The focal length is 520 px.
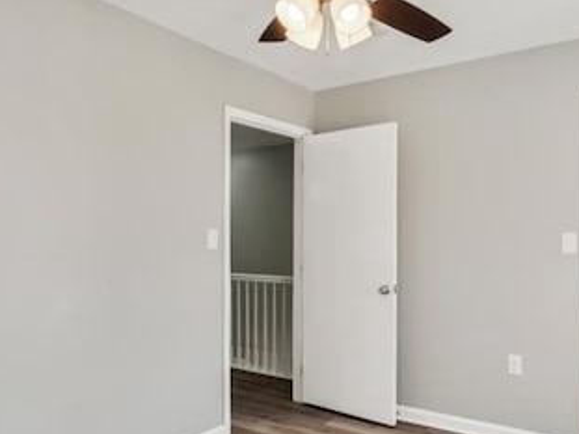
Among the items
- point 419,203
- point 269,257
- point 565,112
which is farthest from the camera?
point 269,257

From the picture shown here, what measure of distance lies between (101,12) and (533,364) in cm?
304

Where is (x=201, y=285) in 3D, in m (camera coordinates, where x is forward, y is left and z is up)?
(3.15, 0.51, -0.42)

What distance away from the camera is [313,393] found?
3.80 metres

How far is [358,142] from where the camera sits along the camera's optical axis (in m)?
3.63

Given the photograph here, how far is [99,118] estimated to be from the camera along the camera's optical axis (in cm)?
267

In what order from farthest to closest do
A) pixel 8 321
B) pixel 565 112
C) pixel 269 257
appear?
pixel 269 257
pixel 565 112
pixel 8 321

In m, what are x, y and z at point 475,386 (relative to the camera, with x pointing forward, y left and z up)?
(3.17, -1.19, -1.08)

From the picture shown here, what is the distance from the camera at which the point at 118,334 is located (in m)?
2.71

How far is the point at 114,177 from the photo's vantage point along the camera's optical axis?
107 inches

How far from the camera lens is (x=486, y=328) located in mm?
3156

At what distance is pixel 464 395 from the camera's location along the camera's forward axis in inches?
127

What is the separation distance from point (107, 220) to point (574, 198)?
2538 millimetres

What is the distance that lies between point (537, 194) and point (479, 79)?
0.83m

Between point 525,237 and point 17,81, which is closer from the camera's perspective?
point 17,81

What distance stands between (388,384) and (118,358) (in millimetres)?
1720

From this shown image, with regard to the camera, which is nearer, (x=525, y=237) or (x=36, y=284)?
(x=36, y=284)

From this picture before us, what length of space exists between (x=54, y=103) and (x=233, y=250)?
3.65m

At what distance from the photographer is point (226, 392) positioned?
3.25 m

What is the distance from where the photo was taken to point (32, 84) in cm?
243

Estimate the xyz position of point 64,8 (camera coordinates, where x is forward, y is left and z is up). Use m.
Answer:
(2.56, 1.02, 0.95)

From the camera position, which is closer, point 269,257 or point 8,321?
point 8,321

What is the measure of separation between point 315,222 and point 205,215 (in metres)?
0.96
